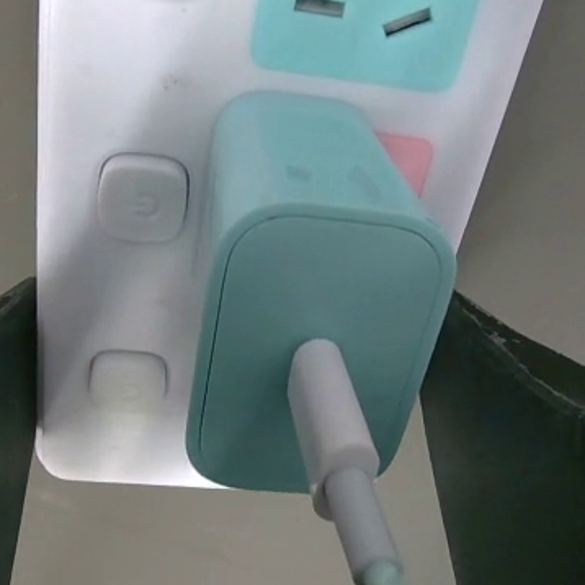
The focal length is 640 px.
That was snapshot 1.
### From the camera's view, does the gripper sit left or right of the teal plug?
left

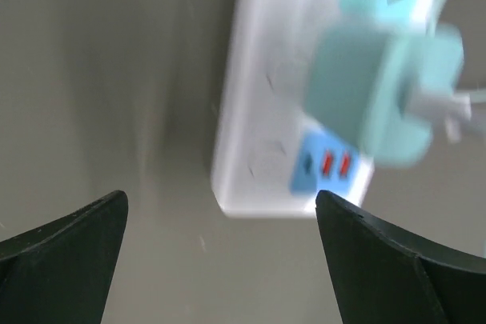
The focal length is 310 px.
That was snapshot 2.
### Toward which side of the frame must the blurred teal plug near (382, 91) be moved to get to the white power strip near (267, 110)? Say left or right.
left

